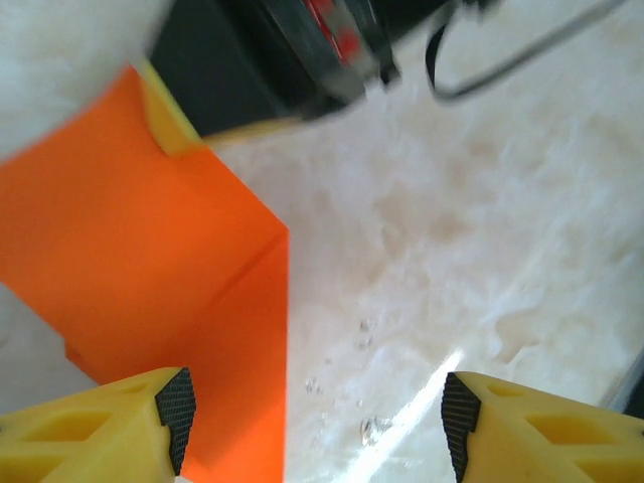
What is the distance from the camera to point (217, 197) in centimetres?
17.7

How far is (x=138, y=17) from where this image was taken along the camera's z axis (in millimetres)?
254

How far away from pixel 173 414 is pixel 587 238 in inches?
11.92

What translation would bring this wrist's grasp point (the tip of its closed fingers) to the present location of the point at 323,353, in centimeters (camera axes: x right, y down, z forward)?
(0.4, 2.7, 13.0)

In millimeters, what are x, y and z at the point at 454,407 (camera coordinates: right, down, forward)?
(31, 36, 87)

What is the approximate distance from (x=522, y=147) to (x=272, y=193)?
190 millimetres

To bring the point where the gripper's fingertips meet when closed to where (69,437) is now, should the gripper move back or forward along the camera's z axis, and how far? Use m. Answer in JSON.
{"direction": "back", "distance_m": 0.023}

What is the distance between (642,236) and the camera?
29.2 cm

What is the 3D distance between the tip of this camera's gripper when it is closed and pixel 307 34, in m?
0.09

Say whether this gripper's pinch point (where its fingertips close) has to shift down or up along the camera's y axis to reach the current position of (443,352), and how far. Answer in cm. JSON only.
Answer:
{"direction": "down", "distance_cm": 3.1}

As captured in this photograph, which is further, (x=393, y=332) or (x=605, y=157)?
(x=605, y=157)

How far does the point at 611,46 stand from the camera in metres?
0.34

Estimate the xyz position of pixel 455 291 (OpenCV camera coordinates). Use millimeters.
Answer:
(89, 29, 250)

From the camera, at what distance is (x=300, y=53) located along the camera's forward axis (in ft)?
0.34

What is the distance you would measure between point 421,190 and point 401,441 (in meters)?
0.15

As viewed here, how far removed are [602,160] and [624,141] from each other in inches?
1.25

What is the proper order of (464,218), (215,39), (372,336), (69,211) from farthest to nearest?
(464,218) > (372,336) > (69,211) > (215,39)

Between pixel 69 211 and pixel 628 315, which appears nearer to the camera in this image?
pixel 69 211

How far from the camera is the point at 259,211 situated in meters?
0.18

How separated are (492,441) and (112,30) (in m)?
0.29

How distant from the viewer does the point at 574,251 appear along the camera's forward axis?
0.906 feet

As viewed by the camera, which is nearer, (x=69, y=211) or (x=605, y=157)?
(x=69, y=211)

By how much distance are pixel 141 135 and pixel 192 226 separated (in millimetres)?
46

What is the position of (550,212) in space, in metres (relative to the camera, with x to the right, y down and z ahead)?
(0.168, -0.023, 0.281)

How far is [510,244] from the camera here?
267 millimetres

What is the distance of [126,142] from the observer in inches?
6.73

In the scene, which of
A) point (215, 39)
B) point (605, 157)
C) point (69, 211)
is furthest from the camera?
point (605, 157)
